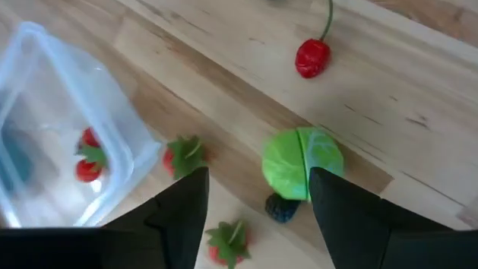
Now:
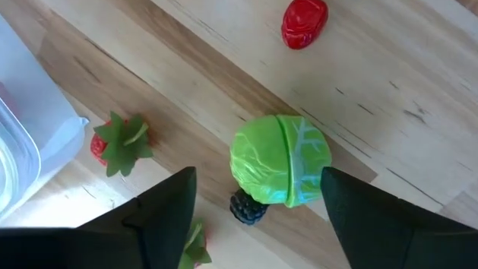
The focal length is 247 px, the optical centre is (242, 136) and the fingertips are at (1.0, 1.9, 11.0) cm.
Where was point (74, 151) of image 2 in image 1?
[150, 167]
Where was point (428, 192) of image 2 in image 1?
[447, 193]
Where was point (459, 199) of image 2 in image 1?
out of view
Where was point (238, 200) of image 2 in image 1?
[271, 202]
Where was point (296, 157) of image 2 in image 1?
[309, 155]
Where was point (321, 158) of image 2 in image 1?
[331, 158]
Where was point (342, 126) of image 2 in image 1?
[355, 135]
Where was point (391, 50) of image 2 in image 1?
[387, 71]
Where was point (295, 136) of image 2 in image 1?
[308, 140]
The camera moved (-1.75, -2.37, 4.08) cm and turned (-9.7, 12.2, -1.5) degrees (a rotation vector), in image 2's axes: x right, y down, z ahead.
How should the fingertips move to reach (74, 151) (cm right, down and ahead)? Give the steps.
In image 1: (150, 167)
Lens distortion: small
Without the rotation = (150, 167) rotated by (9.7, -12.2, 1.5) degrees = (84, 123)
Disparity in y = 123 - 151 = -28 px
Pixels from centre = 123 - 136 = -13 px
Depth = (focal length * move down - pixels from centre * move ahead) / disparity = (247 * (-2.37) - (-13) * 4.08) / (-28) = (-585.39 - (-53.04)) / (-28) = -532.35 / (-28) = 19.0 cm
Right of the camera = (x - centre x) * depth / focal length = (74 - 242) * 19.0 / 247 = -12.9 cm
Down from the camera = (y - centre y) * depth / focal length = (151 - 136) * 19.0 / 247 = 1.2 cm
From the fingertips = (right, down, depth) - fingertips = (-12.9, 1.2, 19.0) - (1.0, 1.9, 11.0) = (-13.9, -0.7, 8.0) cm
Between the fingers? no
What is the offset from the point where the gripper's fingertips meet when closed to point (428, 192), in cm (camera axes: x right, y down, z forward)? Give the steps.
In image 1: (447, 193)
Lens distortion: small
Without the rotation = (447, 193) rotated by (9.7, -12.2, 1.5) degrees = (366, 149)
Disparity in x = 366 - 428 = -62 px
Pixels from centre = 366 - 242 = 124 px
Depth = (focal length * move right - pixels from centre * move ahead) / disparity = (247 * (-1.75) - 124 * 4.08) / (-62) = (-432.25 - 505.92) / (-62) = -938.17 / (-62) = 15.1 cm
Right of the camera ~ 11.6 cm
Down from the camera ~ 3.5 cm
From the fingertips = (right, down, depth) - fingertips = (11.6, 3.5, 15.1) - (1.0, 1.9, 11.0) = (10.6, 1.6, 4.1) cm
Between the fingers? no
